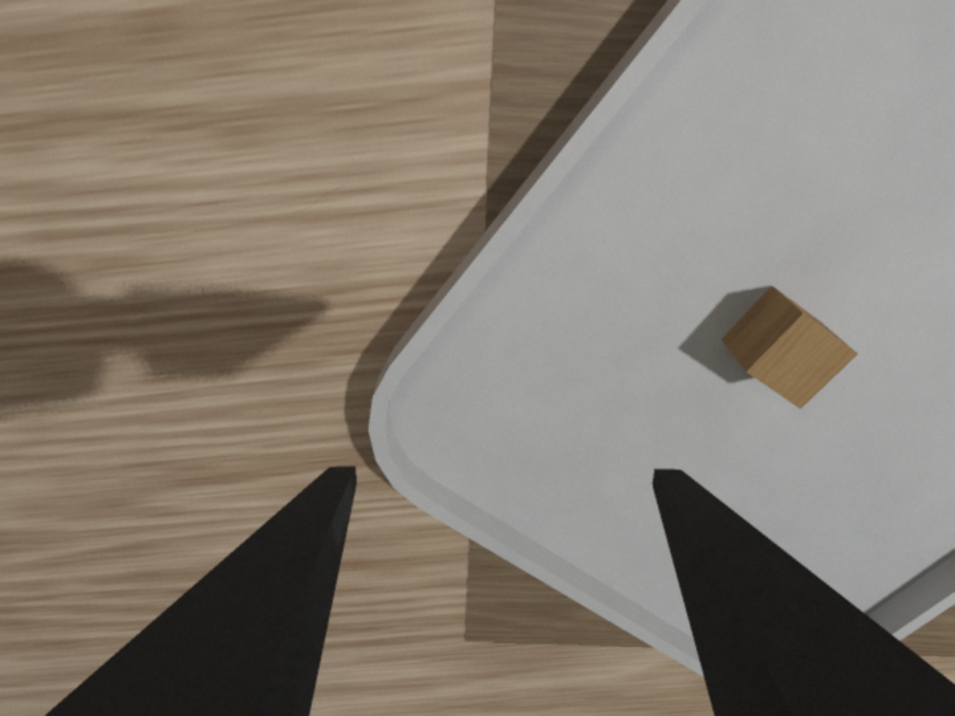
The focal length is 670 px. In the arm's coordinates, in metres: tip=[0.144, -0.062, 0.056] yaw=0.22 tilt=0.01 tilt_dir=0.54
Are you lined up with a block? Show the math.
Block: at (787, 348)
Going straight down, the gripper lands at: (492, 266)
Gap right in the picture: about 0.117 m
Gap up in the picture: about -0.023 m
Picture right, in the arm's axes = (cos(yaw), sin(yaw)) = (cos(0.22), sin(0.22)) = (0.976, 0.218)
Picture up, in the arm's axes = (-sin(yaw), cos(yaw)) = (-0.218, 0.976)
Move = gap right * picture right + gap up * picture up = 0.117 * (0.976, 0.218) + (-0.023) * (-0.218, 0.976) = (0.119, 0.003) m
Goal = tip + move = (0.144, -0.062) + (0.119, 0.003) = (0.263, -0.059) m
Length of the move = sqrt(0.119^2 + 0.003^2) = 0.119 m
Lined up (within 0.02 m)? 0.119 >= 0.02, so no
